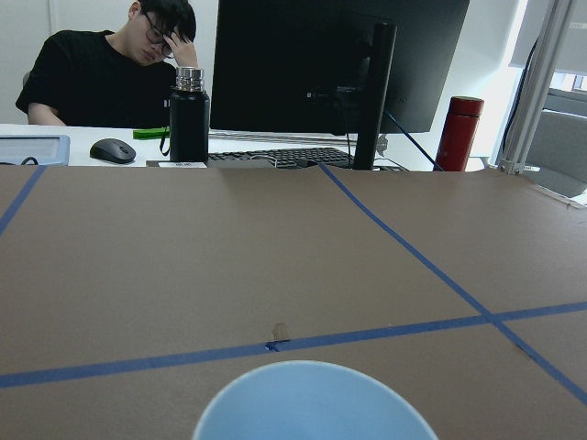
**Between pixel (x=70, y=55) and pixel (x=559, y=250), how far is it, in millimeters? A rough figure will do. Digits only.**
1277

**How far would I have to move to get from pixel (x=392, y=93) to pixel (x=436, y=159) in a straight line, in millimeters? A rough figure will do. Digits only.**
168

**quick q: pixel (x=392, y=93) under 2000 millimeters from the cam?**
Yes.

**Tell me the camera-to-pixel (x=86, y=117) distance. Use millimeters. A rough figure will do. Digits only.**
1245

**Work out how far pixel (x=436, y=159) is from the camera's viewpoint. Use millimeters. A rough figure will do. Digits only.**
888

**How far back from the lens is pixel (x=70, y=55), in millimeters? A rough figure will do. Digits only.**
1194

